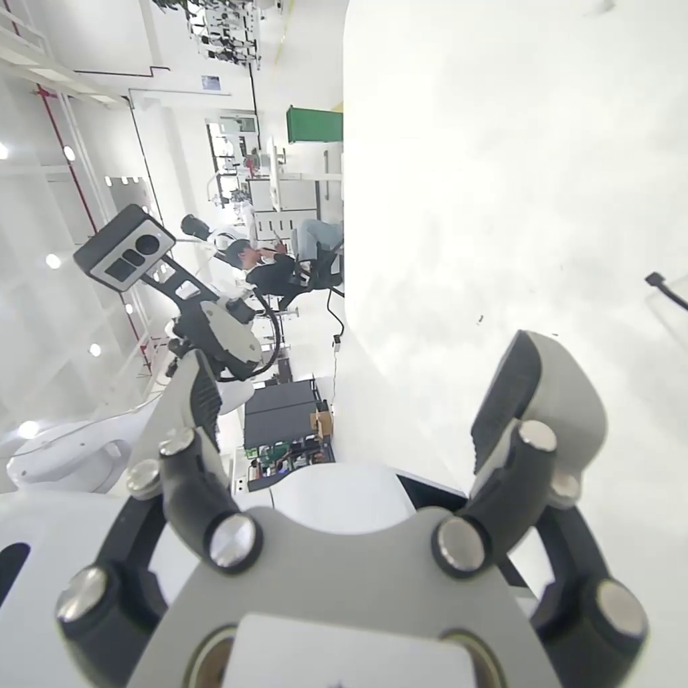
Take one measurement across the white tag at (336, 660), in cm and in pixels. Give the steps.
Physical span: about 3.6 cm
Endpoints: (229, 660), (470, 660)
Span in the image = 470 - 229 = 241 px
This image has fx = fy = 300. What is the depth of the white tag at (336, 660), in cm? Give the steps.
Depth = focal length * physical span / span in the image = 300 * 3.6 / 241 = 4.5 cm
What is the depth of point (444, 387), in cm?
34.5
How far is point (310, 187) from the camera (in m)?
3.399
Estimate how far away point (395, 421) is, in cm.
235.1
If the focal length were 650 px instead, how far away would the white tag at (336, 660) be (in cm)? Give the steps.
Depth = focal length * physical span / span in the image = 650 * 3.6 / 241 = 9.7 cm
